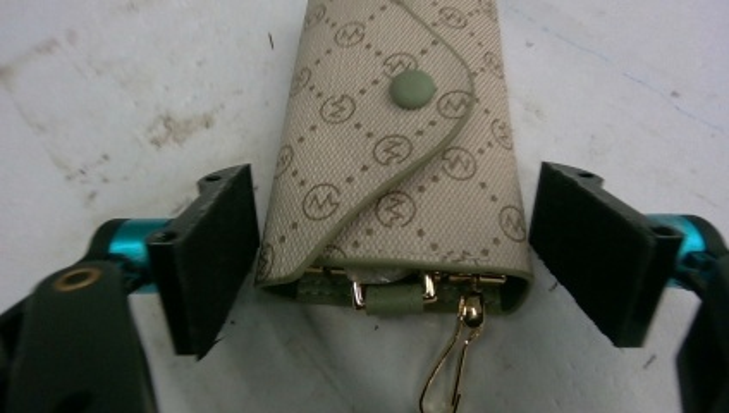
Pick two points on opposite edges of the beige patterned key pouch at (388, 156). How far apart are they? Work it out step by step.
Actual span ≈ 5.6 cm
Opposite edges: (279, 156), (513, 156)
Span in pixels = 513 - 279 = 234 px
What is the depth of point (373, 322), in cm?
9.2
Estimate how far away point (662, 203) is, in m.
0.10
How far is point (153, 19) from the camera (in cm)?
14.5
